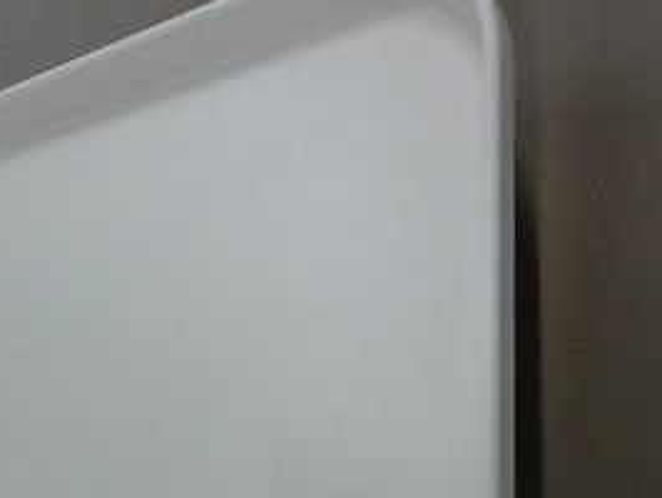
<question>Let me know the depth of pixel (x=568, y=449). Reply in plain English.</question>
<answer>The distance from the camera to pixel (x=568, y=449) is 203 millimetres.</answer>
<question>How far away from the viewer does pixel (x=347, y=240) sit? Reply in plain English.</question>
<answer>In this image, the depth of pixel (x=347, y=240) is roughly 238 millimetres.</answer>
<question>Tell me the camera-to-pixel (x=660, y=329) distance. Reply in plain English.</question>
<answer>The depth of pixel (x=660, y=329) is 200 millimetres.</answer>
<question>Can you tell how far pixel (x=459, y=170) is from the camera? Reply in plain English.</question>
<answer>From where the picture was taken, pixel (x=459, y=170) is about 227 millimetres away.</answer>
